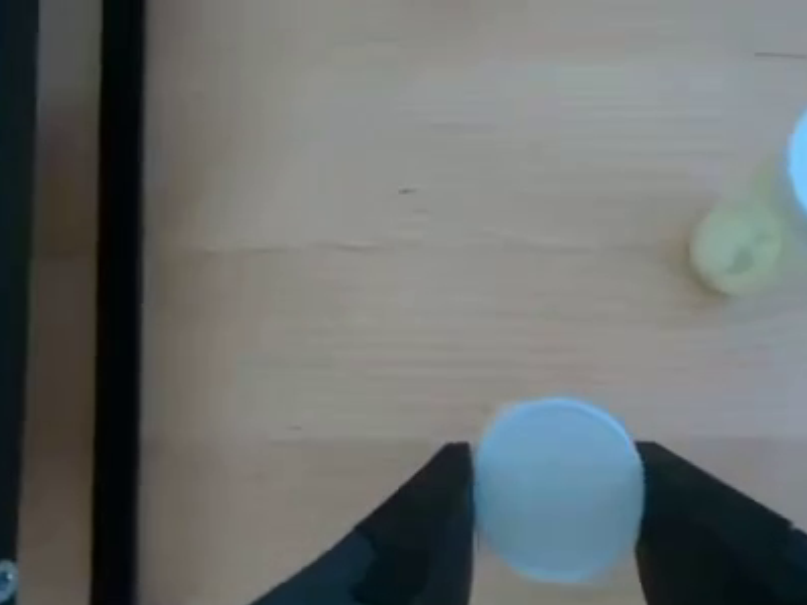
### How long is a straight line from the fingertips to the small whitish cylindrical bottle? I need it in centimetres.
1.3 cm

